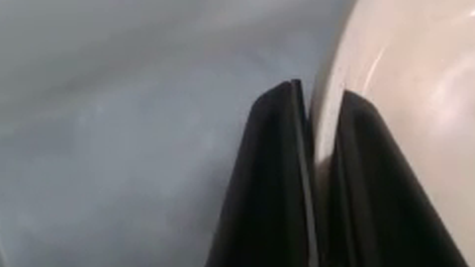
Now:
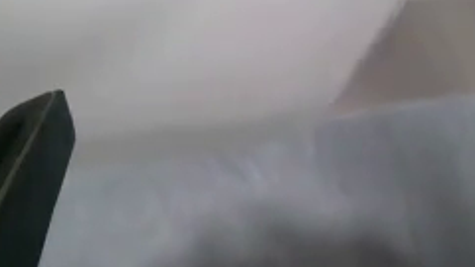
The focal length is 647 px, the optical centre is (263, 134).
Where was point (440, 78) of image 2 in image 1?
out of view
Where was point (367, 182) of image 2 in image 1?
hidden
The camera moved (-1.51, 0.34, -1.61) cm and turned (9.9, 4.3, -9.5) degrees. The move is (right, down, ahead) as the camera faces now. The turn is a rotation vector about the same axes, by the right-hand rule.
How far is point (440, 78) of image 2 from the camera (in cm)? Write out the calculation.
In image 1: out of view, so can't triangulate
Depth ≈ 60.5 cm
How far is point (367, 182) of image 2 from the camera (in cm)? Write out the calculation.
In image 1: hidden, so can't triangulate
Depth ≈ 78.2 cm
